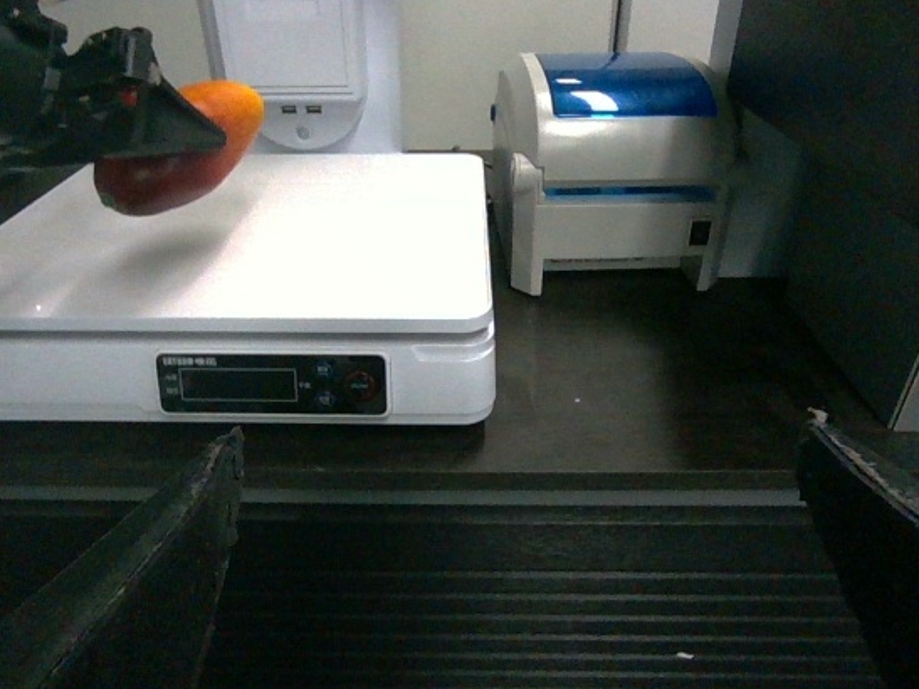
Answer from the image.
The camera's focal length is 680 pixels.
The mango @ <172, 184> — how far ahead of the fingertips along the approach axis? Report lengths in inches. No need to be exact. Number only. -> 11
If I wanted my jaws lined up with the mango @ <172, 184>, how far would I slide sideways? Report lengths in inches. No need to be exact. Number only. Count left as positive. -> 7
